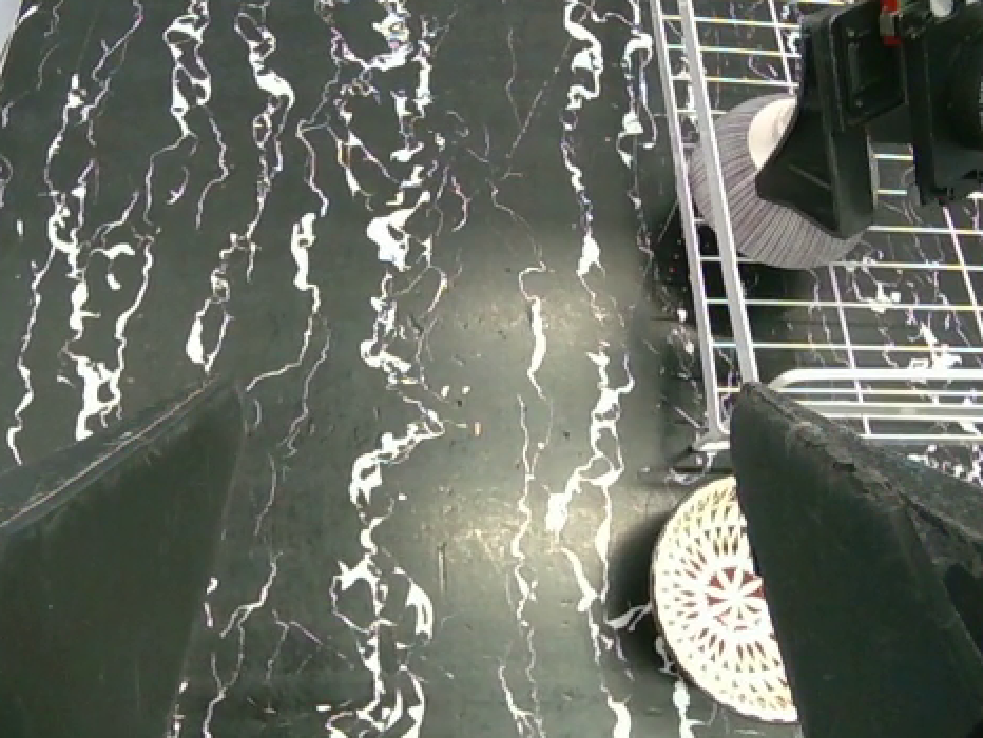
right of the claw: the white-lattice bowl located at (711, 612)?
Yep
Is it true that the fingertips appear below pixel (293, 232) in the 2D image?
Yep
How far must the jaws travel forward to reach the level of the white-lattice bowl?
Approx. 6.6cm
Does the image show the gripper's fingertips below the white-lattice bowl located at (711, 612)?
Nope
